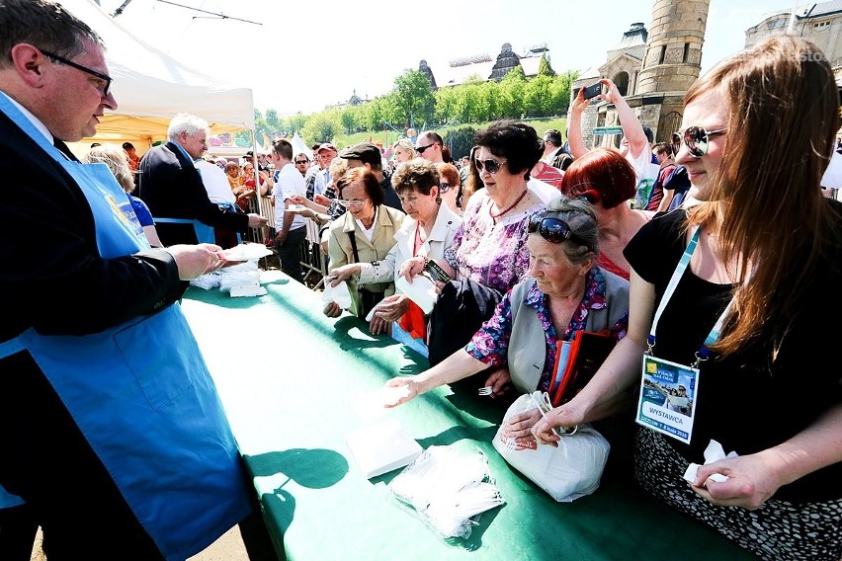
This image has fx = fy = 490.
What's the depth of the id badge on lanyard located at (x=673, y=376) in this frame?
Answer: 86.9 cm
checking depth order, the blue lanyard located at (x=668, y=295) or the sunglasses on head located at (x=552, y=229) nearer the camera?
Answer: The blue lanyard
From the camera's viewpoint, is the white plastic bag located at (x=559, y=461) closer in than the surface at (x=23, y=175)? (yes/no)
Answer: No
